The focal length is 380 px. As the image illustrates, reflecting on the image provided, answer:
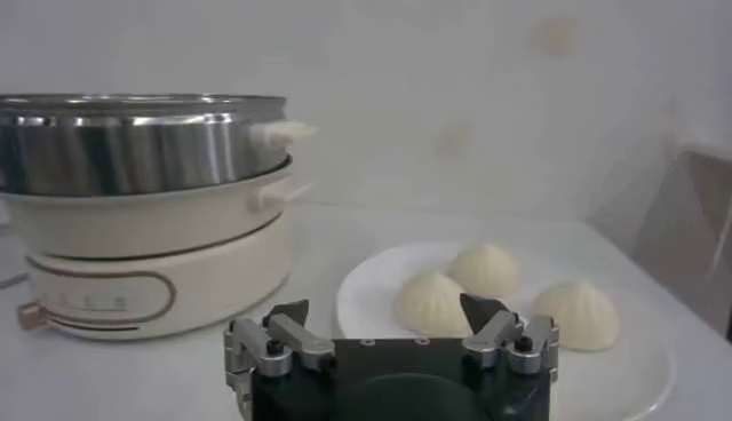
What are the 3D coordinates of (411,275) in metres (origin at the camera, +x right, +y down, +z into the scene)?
(0.054, 0.073, 0.478)

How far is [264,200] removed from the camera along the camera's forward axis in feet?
1.212

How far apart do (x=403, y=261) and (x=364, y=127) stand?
0.309 m

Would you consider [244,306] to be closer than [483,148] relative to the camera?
Yes

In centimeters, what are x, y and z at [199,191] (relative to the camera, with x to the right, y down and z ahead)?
(-14.6, -2.2, 32.4)

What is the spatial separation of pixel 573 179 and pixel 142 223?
674mm

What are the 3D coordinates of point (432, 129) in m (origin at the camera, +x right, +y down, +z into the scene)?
(0.117, -0.160, 0.688)

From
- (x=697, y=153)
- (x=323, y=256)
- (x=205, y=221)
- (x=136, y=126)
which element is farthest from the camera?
(x=697, y=153)

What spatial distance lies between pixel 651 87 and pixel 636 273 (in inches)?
12.59

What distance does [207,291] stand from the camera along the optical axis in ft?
1.205

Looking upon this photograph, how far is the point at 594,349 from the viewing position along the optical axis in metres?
0.345

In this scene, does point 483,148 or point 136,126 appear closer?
point 136,126

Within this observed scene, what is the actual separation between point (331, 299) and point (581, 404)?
0.267 m

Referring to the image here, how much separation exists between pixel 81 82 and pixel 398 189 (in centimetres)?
65.0

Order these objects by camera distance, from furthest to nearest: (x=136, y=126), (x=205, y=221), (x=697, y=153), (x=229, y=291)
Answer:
(x=697, y=153) > (x=229, y=291) > (x=205, y=221) > (x=136, y=126)

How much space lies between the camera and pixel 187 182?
319 millimetres

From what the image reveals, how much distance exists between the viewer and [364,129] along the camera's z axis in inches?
27.80

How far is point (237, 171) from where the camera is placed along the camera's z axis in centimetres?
34.8

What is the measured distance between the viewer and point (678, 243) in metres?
0.679

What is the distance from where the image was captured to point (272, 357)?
14.1cm

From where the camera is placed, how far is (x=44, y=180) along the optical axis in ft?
0.918

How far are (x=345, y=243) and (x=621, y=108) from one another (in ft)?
1.707
